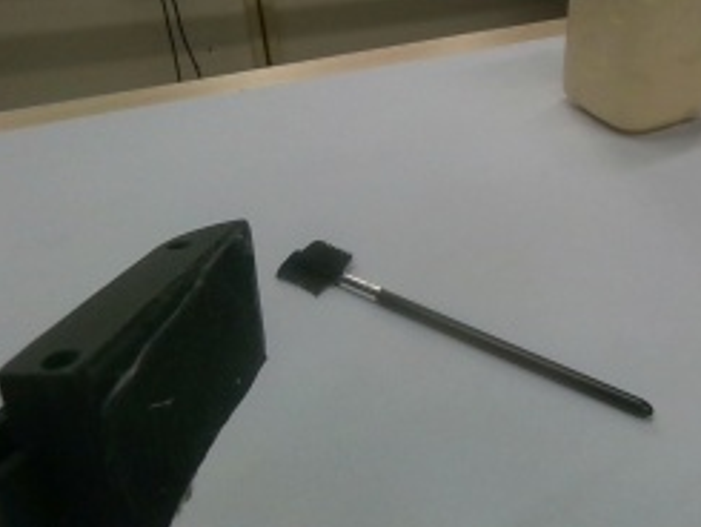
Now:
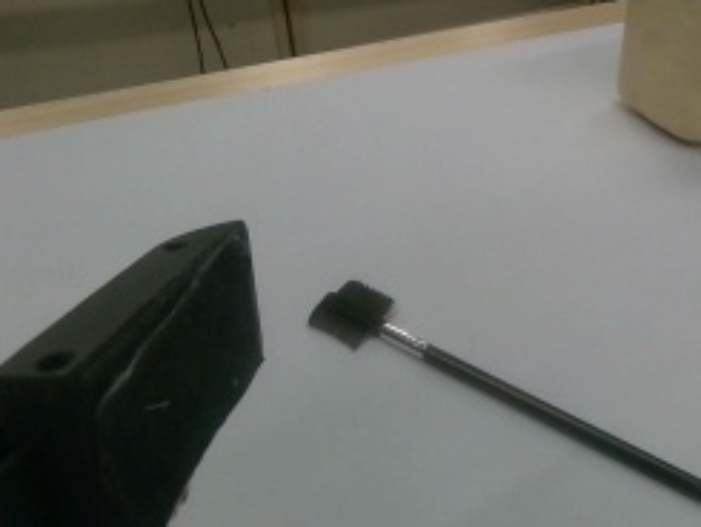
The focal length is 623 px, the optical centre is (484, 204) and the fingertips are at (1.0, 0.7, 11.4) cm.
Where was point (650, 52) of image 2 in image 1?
[588, 51]
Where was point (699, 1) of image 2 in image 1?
[626, 3]
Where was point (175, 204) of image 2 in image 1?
[158, 188]
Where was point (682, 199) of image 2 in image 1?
[618, 179]
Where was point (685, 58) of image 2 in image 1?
[616, 54]
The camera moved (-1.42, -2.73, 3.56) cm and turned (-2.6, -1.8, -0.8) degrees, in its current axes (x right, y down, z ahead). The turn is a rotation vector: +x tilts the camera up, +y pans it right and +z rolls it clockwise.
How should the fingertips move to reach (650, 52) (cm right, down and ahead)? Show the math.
Same point in image 1: (588, 51)
Lens distortion: small
With the camera's turn undone = (588, 51) rotated by (2.6, 1.8, 0.8) degrees = (612, 21)
Shift in x = 612 − 650 = -38 px
Pixels from centre = 612 − 484 = 128 px
Depth = (focal length × move right − pixels from centre × move ahead) ÷ shift = (623 × (-1.42) − 128 × 3.56) ÷ (-38) = (-884.66 − 455.68) ÷ (-38) = -1340.34 ÷ (-38) = 35.3 cm
Right of the camera = (x − centre x) × depth ÷ focal length = (650 − 484) × 35.3 ÷ 623 = 9.4 cm
Down from the camera = (y − centre y) × depth ÷ focal length = (52 − 204) × 35.3 ÷ 623 = -8.6 cm
From the fingertips = (right, down, depth) − fingertips = (9.4, -8.6, 35.3) − (1.0, 0.7, 11.4) = (8.4, -9.3, 23.9) cm
Between the fingers? no
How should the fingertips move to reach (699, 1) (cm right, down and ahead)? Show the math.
Same point in image 1: (626, 3)
Lens distortion: small
With the camera's turn undone = (626, 3) rotated by (2.6, 1.8, 0.8) degrees = (652, -28)
Shift in x = 652 − 699 = -47 px
Pixels from centre = 652 − 484 = 168 px
Depth = (focal length × move right − pixels from centre × move ahead) ÷ shift = (623 × (-1.42) − 168 × 3.56) ÷ (-47) = (-884.66 − 598.08) ÷ (-47) = -1482.74 ÷ (-47) = 31.5 cm
Right of the camera = (x − centre x) × depth ÷ focal length = (699 − 484) × 31.5 ÷ 623 = 10.9 cm
Down from the camera = (y − centre y) × depth ÷ focal length = (1 − 204) × 31.5 ÷ 623 = -10.3 cm
From the fingertips = (right, down, depth) − fingertips = (10.9, -10.3, 31.5) − (1.0, 0.7, 11.4) = (9.9, -11.0, 20.1) cm
Between the fingers? no
